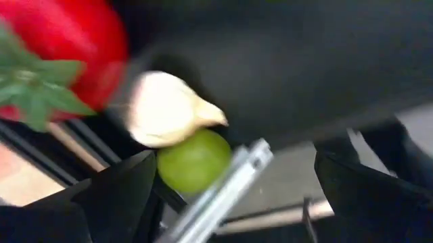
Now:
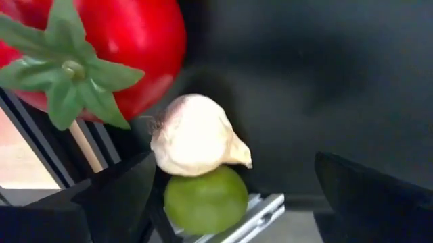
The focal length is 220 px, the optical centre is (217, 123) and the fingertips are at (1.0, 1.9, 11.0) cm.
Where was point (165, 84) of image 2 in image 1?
[114, 69]
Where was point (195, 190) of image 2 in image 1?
[181, 154]
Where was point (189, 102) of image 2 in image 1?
[146, 80]
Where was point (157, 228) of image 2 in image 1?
[167, 202]
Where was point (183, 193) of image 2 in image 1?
[171, 160]
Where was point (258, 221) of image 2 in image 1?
[250, 169]
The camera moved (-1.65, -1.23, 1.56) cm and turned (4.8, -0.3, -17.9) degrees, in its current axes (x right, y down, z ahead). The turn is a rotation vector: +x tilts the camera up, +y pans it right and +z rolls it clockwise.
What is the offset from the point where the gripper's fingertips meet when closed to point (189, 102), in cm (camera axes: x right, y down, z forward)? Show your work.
Match in image 1: (146, 80)
Lens distortion: small
Corrected for the turn = (146, 80) rotated by (-4.8, 0.3, 17.9) degrees = (162, 80)
Disparity in x = 162 - 189 = -27 px
Pixels from centre = 162 - 217 = -55 px
Depth = (focal length * move right - pixels from centre * move ahead) / disparity = (220 * (-1.65) - (-55) * 1.56) / (-27) = (-363 - (-85.8)) / (-27) = -277.2 / (-27) = 10.3 cm
Right of the camera = (x - centre x) * depth / focal length = (189 - 217) * 10.3 / 220 = -1.3 cm
Down from the camera = (y - centre y) * depth / focal length = (102 - 123) * 10.3 / 220 = -1.0 cm
From the fingertips = (right, down, depth) - fingertips = (-1.3, -1.0, 10.3) - (1.0, 1.9, 11.0) = (-2.3, -2.9, -0.7) cm
Would closing now pinch that exact spot? no
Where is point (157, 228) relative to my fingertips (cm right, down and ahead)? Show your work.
Match in image 1: (167, 202)
Lens distortion: small
Corrected for the turn = (167, 202) rotated by (-4.8, 0.3, 17.9) degrees = (141, 203)
Disparity in y = 203 - 228 = -25 px
Pixels from centre = 203 - 123 = 80 px
Depth = (focal length * move down - pixels from centre * move ahead) / disparity = (220 * (-1.23) - 80 * 1.56) / (-25) = (-270.6 - 124.8) / (-25) = -395.4 / (-25) = 15.8 cm
Right of the camera = (x - centre x) * depth / focal length = (157 - 217) * 15.8 / 220 = -4.3 cm
Down from the camera = (y - centre y) * depth / focal length = (228 - 123) * 15.8 / 220 = 7.5 cm
From the fingertips = (right, down, depth) - fingertips = (-4.3, 7.5, 15.8) - (1.0, 1.9, 11.0) = (-5.3, 5.6, 4.8) cm
Would closing now pinch that exact spot? no
